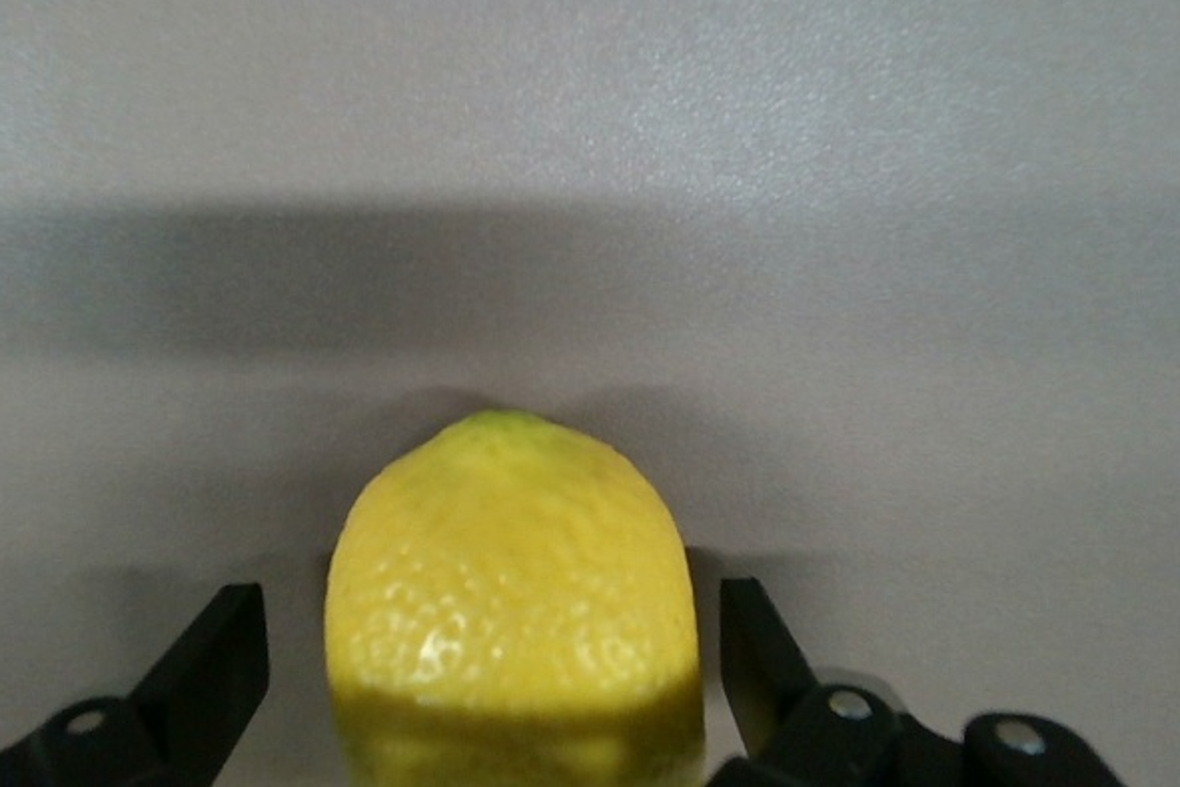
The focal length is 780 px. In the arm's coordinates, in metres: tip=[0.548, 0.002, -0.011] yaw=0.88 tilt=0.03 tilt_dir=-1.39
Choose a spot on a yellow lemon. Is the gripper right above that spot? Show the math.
Yellow lemon: at (512, 598)
Going straight down, the gripper lands at: (495, 592)
Offset right in the image ~ 0.007 m
Offset up in the image ~ 0.028 m
Image right, in the arm's axes = (cos(yaw), sin(yaw)) = (cos(0.88), sin(0.88)) = (0.637, 0.771)
Image up, in the arm's axes = (-sin(yaw), cos(yaw)) = (-0.771, 0.637)
Move = offset right * image right + offset up * image up = 0.007 * (0.637, 0.771) + 0.028 * (-0.771, 0.637) = (-0.017, 0.023) m
New position = tip + move = (0.548, 0.002) + (-0.017, 0.023) = (0.531, 0.025) m
Distance to move = sqrt((-0.017)**2 + 0.023**2) = 0.029 m
Lined up (within 0.02 m)? 0.029 >= 0.02, so no
